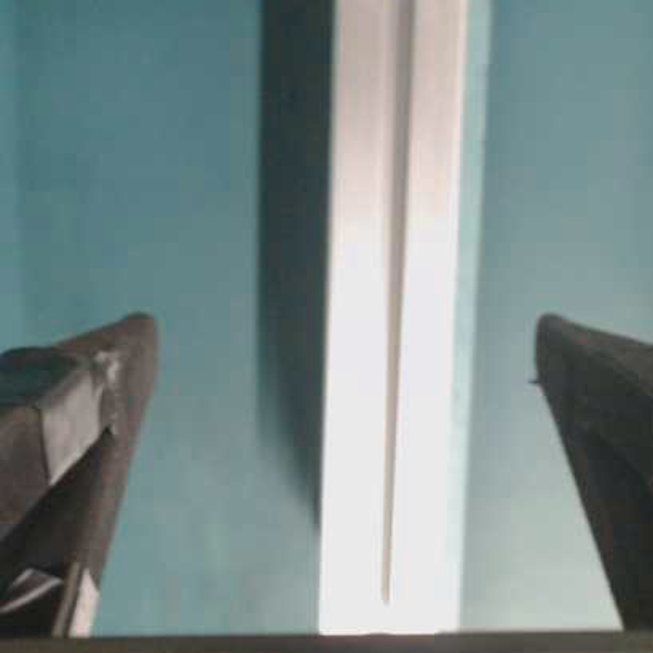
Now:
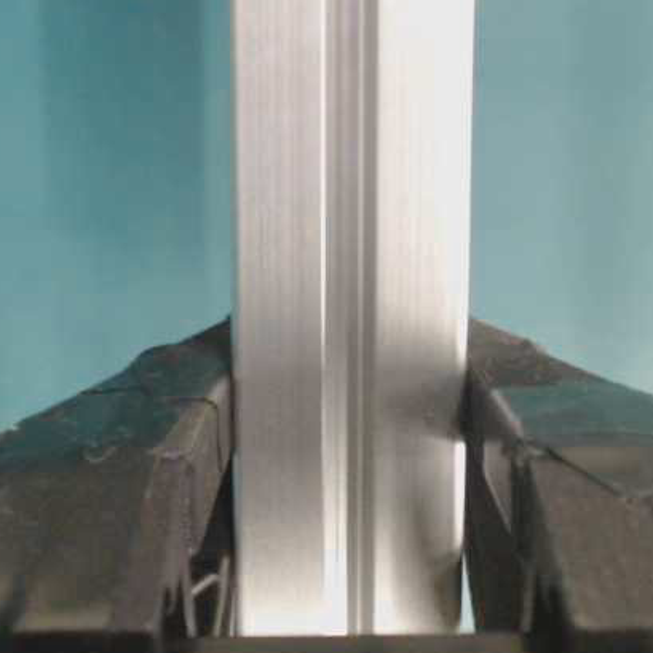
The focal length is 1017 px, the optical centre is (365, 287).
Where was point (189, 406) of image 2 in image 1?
on the gripper
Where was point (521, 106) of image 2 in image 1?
[591, 31]
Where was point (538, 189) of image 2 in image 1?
[609, 137]
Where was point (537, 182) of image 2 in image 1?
[607, 129]
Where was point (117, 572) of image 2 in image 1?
on the gripper
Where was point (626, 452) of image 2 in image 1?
on the gripper
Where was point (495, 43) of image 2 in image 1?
out of view
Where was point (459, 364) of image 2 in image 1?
moved
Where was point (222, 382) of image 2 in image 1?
on the gripper
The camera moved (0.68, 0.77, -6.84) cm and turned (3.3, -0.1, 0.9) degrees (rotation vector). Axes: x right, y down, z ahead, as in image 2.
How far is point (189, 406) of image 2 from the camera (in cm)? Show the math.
Match in image 1: it moves with the camera, so can't triangulate
Estimated depth: about 12.0 cm
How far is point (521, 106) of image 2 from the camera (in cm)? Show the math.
Match in image 1: (591, 31)
Lens distortion: small
Without the rotation = (591, 31) rotated by (-3.3, 0.1, -0.9) degrees = (586, 89)
Shift in x = 586 - 521 = 65 px
Pixels from centre = 586 - 365 = 221 px
Depth = (focal length * move right - pixels from centre * move ahead) / shift = (1017 * 0.68 - 221 * (-6.84)) / 65 = (691.56 - (-1511.64)) / 65 = 2203.2 / 65 = 33.9 cm
